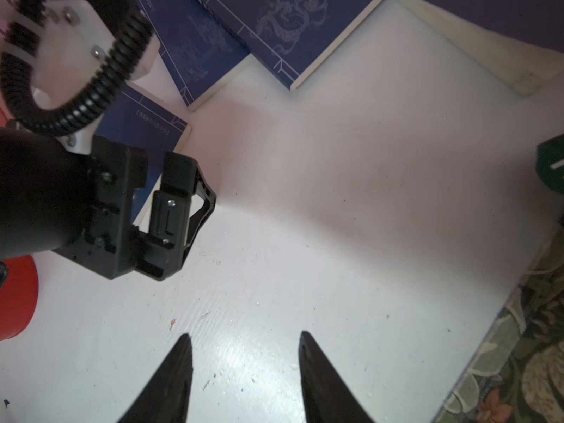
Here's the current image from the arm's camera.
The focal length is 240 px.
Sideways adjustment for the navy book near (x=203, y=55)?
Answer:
left by 4.7 cm
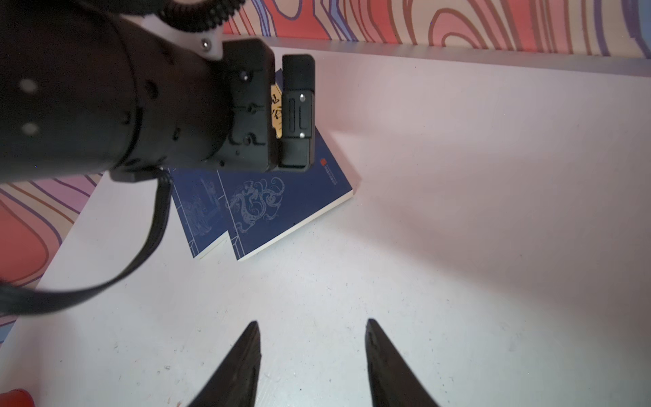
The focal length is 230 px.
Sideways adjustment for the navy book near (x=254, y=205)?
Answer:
left by 6.7 cm
